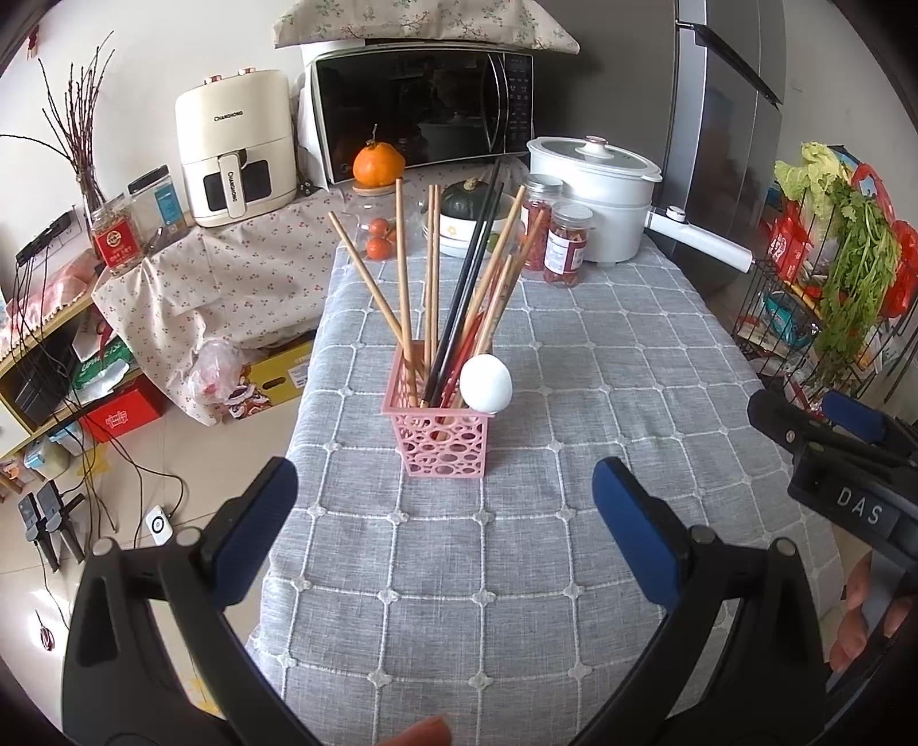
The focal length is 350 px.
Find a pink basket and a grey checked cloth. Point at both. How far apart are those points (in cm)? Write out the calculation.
Pink basket: pixel (438, 441), depth ≈ 26.3 cm
Grey checked cloth: pixel (489, 602), depth ≈ 21.9 cm
Gap across the image ≈ 12.6 cm
Depth gap = 26.3 - 21.9 = 4.4 cm
Straight-line distance = √(gap across the image² + depth gap²) = √(12.6² + 4.4²) = 13.3 cm
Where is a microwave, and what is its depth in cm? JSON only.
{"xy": [444, 102], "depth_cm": 53.5}
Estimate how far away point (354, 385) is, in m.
0.381
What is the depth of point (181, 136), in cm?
41.0
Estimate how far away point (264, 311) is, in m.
0.651
